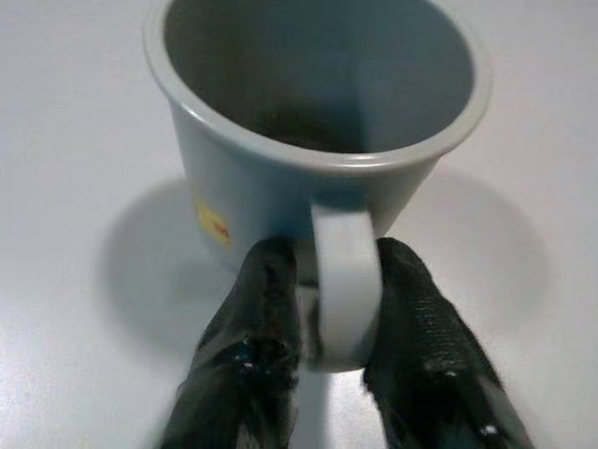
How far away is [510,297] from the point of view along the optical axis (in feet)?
0.542

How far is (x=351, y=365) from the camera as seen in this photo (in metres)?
0.075

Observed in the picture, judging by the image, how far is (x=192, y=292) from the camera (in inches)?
5.73

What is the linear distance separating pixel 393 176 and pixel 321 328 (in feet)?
0.108

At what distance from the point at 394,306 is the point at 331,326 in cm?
1.2

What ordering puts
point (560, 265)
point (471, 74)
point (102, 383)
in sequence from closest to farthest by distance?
point (471, 74)
point (102, 383)
point (560, 265)

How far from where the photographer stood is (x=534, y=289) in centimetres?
16.9

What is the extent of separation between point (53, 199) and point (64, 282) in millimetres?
41

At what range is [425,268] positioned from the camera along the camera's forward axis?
7.6cm

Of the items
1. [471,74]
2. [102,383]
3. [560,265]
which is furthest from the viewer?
[560,265]

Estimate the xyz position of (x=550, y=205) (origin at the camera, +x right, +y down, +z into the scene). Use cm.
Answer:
(13.2, -0.7, 19.7)

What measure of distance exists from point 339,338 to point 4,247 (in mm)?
146

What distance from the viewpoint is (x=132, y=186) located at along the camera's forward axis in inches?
6.68

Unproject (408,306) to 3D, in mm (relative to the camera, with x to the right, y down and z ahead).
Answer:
(19, 15, 66)

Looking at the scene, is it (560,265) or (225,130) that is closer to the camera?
(225,130)

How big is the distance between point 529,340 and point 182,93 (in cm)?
16.1

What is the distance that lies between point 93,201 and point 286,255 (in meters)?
0.124

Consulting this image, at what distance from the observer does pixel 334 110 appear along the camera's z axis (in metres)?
0.151

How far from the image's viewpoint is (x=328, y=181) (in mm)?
74

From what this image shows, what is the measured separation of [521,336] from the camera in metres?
0.156

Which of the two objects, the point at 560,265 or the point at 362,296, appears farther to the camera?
the point at 560,265

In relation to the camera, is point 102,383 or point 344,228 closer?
point 344,228

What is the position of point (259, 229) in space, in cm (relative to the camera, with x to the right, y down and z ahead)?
(-1.1, 0.3, 10.0)
